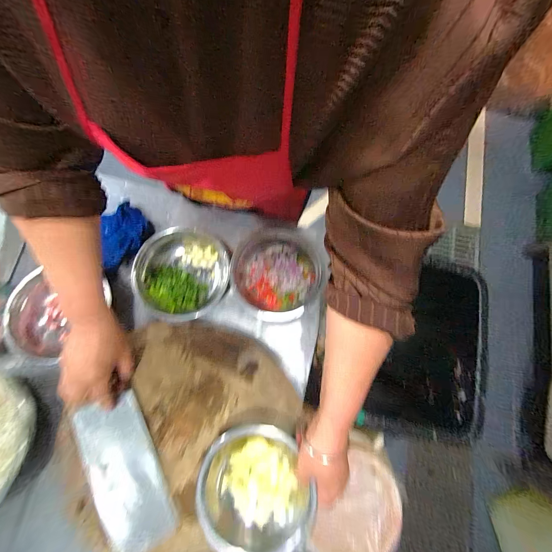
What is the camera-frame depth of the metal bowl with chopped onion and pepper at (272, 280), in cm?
51.4
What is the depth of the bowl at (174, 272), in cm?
50.9
